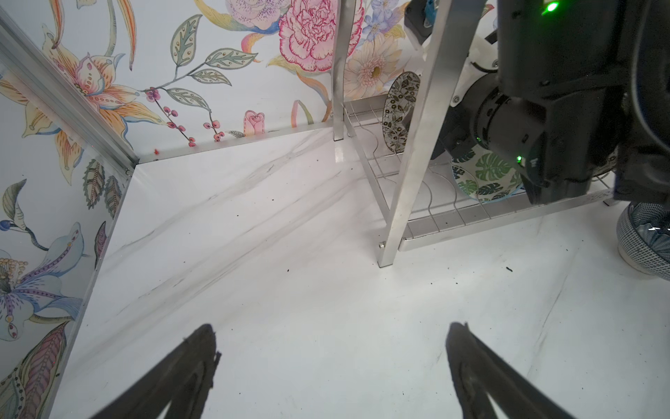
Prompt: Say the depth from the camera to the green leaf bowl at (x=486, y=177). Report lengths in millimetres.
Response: 366

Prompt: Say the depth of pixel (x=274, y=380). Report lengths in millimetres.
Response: 270

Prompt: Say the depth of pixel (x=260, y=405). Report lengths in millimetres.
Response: 258

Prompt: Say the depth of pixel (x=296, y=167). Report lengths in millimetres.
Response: 452

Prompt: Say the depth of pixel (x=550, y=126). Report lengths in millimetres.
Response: 147

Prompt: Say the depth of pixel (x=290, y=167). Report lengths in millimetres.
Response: 453

